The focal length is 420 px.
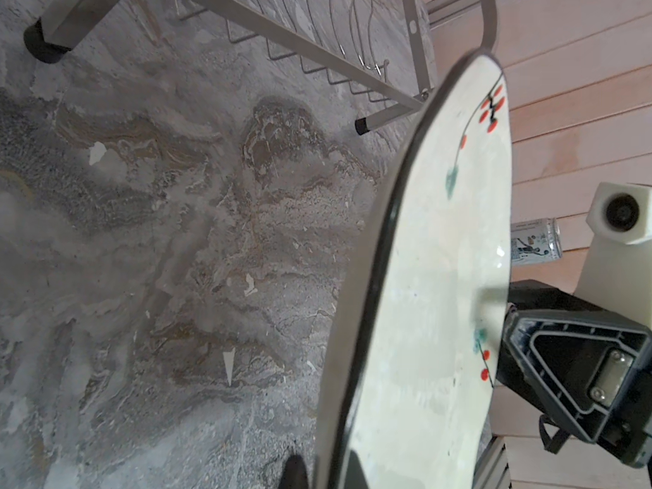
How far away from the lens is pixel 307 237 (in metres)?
0.346

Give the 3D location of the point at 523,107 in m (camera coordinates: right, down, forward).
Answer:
(0.344, -0.223, 0.735)

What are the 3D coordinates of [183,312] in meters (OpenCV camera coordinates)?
(-0.079, 0.035, 0.238)

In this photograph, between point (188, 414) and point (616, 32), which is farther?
point (616, 32)

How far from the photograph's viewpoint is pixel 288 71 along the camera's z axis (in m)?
0.359

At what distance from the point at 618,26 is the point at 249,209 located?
0.699 metres

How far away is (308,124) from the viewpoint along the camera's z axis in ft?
1.223

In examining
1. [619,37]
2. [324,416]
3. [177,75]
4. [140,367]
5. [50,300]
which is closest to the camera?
[324,416]

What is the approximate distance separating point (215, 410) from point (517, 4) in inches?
31.40

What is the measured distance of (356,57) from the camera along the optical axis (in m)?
0.474

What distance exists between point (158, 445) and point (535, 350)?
197 millimetres

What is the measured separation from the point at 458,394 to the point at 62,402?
17.4 centimetres

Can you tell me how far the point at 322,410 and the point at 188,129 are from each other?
0.215 metres

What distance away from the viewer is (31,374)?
17.3 centimetres

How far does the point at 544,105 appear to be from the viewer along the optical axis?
0.719 meters

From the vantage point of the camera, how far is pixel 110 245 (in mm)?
209

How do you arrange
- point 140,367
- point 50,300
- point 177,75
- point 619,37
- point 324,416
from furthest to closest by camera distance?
point 619,37 → point 177,75 → point 140,367 → point 50,300 → point 324,416

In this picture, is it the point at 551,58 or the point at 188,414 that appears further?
the point at 551,58

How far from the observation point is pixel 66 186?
0.195m

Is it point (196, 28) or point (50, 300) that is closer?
point (50, 300)

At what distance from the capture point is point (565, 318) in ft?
0.725

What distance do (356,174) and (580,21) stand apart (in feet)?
1.773

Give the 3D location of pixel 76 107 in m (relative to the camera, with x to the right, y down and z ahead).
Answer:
(-0.120, -0.062, 0.204)
